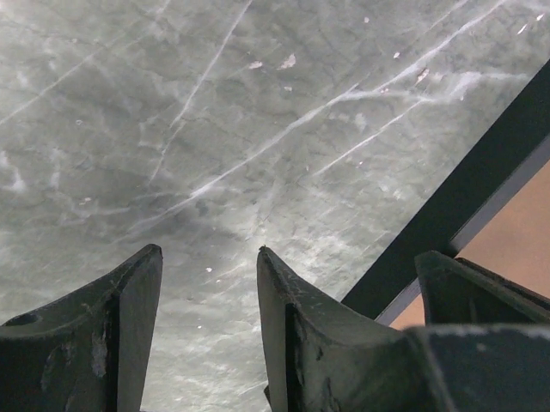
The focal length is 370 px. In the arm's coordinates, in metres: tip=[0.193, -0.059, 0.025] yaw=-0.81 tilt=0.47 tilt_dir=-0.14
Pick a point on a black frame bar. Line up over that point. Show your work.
Black frame bar: at (544, 116)
Where the gripper would land: (193, 224)
Offset right in the picture: about 0.174 m
Offset up in the picture: about 0.035 m
Picture right, in the arm's axes = (cos(yaw), sin(yaw)) = (cos(-0.81), sin(-0.81)) = (0.689, -0.724)
Picture up, in the arm's axes = (-sin(yaw), cos(yaw)) = (0.724, 0.689)
Move = offset right * picture right + offset up * picture up = 0.174 * (0.689, -0.724) + 0.035 * (0.724, 0.689) = (0.145, -0.102) m
Target = tip + move = (0.193, -0.059) + (0.145, -0.102) = (0.338, -0.161) m
Distance to move = sqrt(0.145^2 + (-0.102)^2) = 0.177 m
Lined up before moving (within 0.02 m)? 0.177 >= 0.02, so no
